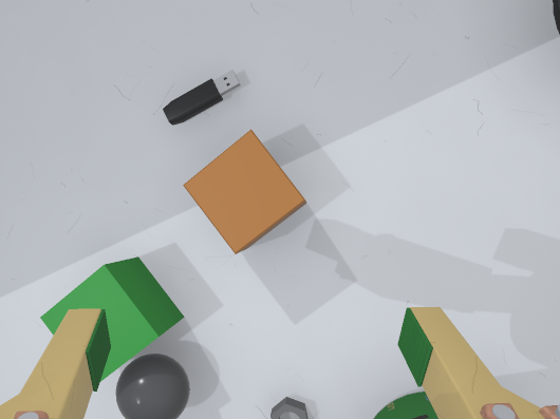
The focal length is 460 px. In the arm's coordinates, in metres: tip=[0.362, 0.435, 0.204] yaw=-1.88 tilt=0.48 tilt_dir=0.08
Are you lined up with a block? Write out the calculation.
Block: pixel (125, 307)
Going straight down, the gripper lands at: (282, 278)
Gap right in the image ≈ -0.073 m
Gap up in the image ≈ -0.011 m
Image right, in the arm's axes = (cos(yaw), sin(yaw)) = (cos(-1.88), sin(-1.88)) = (-0.304, -0.953)
Image up, in the arm's axes = (-sin(yaw), cos(yaw)) = (0.953, -0.304)
Move = gap right × image right + gap up × image up = -0.073 × (-0.304, -0.953) + (-0.011) × (0.953, -0.304) = (0.012, 0.073) m
Goal = tip + move = (0.362, 0.435) + (0.012, 0.073) = (0.374, 0.508) m
Distance to move = √(0.012² + 0.073²) = 0.074 m
Lined up (within 0.02 m)? 0.074 ≥ 0.02, so no
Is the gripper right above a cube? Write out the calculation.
Cube: pixel (244, 192)
Going straight down, the gripper lands at: (282, 278)
Gap right in the image ≈ -0.016 m
Gap up in the image ≈ 0.045 m
Image right, in the arm's axes = (cos(yaw), sin(yaw)) = (cos(-1.88), sin(-1.88)) = (-0.304, -0.953)
Image up, in the arm's axes = (-sin(yaw), cos(yaw)) = (0.953, -0.304)
Move = gap right × image right + gap up × image up = -0.016 × (-0.304, -0.953) + 0.045 × (0.953, -0.304) = (0.048, 0.002) m
Goal = tip + move = (0.362, 0.435) + (0.048, 0.002) = (0.410, 0.437) m
Distance to move = √(0.048² + 0.002²) = 0.048 m
Lined up (within 0.02 m)? 0.048 ≥ 0.02, so no
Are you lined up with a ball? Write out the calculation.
Ball: pixel (152, 391)
Going straight down, the gripper lands at: (282, 278)
Gap right in the image ≈ -0.062 m
Gap up in the image ≈ -0.055 m
Image right, in the arm's axes = (cos(yaw), sin(yaw)) = (cos(-1.88), sin(-1.88)) = (-0.304, -0.953)
Image up, in the arm's axes = (-sin(yaw), cos(yaw)) = (0.953, -0.304)
Move = gap right × image right + gap up × image up = -0.062 × (-0.304, -0.953) + (-0.055) × (0.953, -0.304) = (-0.034, 0.076) m
Goal = tip + move = (0.362, 0.435) + (-0.034, 0.076) = (0.328, 0.511) m
Distance to move = √((-0.034)² + 0.076²) = 0.083 m
Lined up (within 0.02 m)? 0.083 ≥ 0.02, so no
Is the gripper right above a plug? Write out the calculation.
Plug: pixel (200, 98)
Going straight down, the gripper lands at: (282, 278)
Gap right in the image ≈ -0.045 m
Gap up in the image ≈ 0.097 m
Image right, in the arm's axes = (cos(yaw), sin(yaw)) = (cos(-1.88), sin(-1.88)) = (-0.304, -0.953)
Image up, in the arm's axes = (-sin(yaw), cos(yaw)) = (0.953, -0.304)
Move = gap right × image right + gap up × image up = -0.045 × (-0.304, -0.953) + 0.097 × (0.953, -0.304) = (0.106, 0.013) m
Goal = tip + move = (0.362, 0.435) + (0.106, 0.013) = (0.468, 0.448) m
Distance to move = √(0.106² + 0.013²) = 0.107 m
Lined up (within 0.02 m)? 0.107 ≥ 0.02, so no
